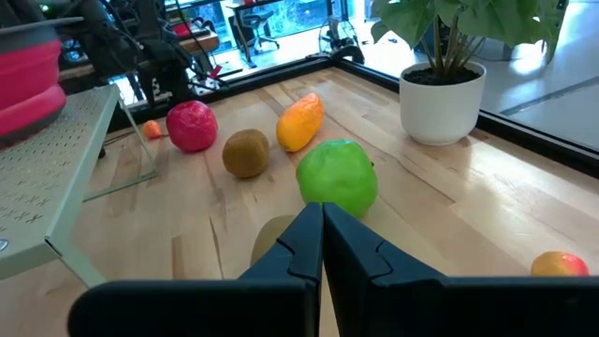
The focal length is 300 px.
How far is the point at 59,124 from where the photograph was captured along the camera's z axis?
0.907 ft

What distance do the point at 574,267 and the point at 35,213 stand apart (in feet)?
1.04

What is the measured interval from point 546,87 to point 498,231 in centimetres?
270.7

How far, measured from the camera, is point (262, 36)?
4341mm

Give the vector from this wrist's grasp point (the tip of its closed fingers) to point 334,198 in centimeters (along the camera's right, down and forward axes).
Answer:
(2.2, 0.9, 15.5)

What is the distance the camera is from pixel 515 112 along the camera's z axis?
2049 millimetres

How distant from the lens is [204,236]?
12.62 inches

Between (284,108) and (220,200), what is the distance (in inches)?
10.54

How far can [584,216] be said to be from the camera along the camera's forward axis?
256 mm

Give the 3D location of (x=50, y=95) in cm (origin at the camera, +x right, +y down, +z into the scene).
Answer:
(-22.5, -6.4, 27.3)

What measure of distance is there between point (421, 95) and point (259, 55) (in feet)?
14.30

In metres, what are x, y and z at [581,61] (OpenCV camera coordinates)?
(2.388, -0.882, 2.527)

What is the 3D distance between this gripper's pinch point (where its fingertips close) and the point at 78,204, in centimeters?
14.8

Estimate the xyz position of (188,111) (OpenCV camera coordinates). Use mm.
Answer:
(-166, -83, 464)

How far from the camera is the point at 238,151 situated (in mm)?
373

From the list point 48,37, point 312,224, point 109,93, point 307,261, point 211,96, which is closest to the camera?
point 307,261

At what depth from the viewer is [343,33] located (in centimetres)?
344.2

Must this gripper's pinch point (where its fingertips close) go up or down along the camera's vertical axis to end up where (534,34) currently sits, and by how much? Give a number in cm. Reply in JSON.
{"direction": "up", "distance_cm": 12.9}

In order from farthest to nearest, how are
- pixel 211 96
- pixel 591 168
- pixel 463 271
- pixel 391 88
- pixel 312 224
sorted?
pixel 211 96
pixel 391 88
pixel 591 168
pixel 463 271
pixel 312 224

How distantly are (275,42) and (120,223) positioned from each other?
14.658 ft

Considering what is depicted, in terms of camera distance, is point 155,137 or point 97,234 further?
point 155,137

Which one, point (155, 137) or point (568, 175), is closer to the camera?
point (568, 175)

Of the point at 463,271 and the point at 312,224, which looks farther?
the point at 463,271

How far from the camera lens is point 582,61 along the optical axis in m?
2.52

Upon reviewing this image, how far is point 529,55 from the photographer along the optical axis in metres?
2.84

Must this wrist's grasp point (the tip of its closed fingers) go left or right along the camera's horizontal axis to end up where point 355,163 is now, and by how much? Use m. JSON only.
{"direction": "right", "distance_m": 0.041}

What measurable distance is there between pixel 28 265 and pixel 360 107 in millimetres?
471
